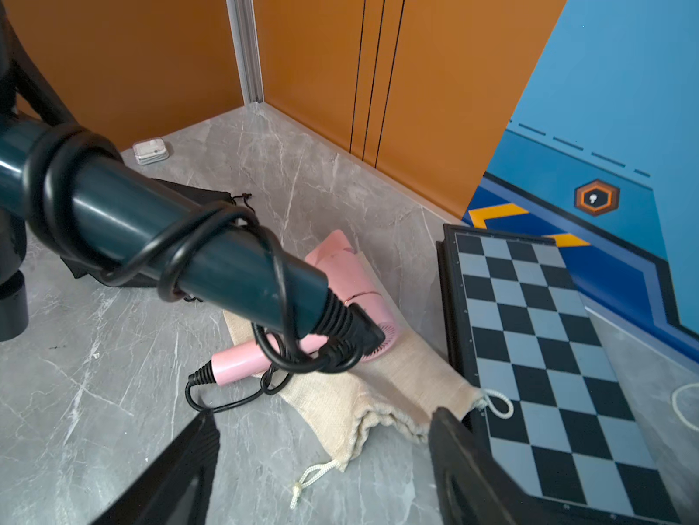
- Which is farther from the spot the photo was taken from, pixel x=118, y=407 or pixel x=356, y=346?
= pixel x=118, y=407
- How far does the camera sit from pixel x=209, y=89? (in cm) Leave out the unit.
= 68.3
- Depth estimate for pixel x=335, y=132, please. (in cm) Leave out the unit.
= 65.6
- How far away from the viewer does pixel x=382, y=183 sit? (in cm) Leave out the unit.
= 56.6
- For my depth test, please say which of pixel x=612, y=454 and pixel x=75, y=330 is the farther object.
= pixel x=75, y=330
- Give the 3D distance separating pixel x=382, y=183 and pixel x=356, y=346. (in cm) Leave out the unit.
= 46.1
